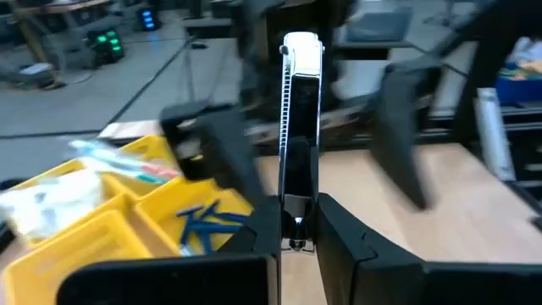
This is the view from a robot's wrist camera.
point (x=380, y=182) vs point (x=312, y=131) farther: Point (x=380, y=182)
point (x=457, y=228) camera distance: 350 millimetres
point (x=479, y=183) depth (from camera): 413 millimetres
